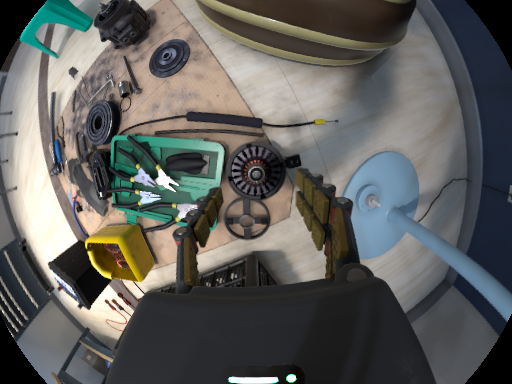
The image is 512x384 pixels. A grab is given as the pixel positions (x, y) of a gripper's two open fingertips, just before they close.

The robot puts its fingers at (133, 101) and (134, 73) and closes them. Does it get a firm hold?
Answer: No

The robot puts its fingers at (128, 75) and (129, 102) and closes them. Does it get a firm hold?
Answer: Yes

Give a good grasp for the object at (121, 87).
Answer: [[127, 103], [128, 76]]

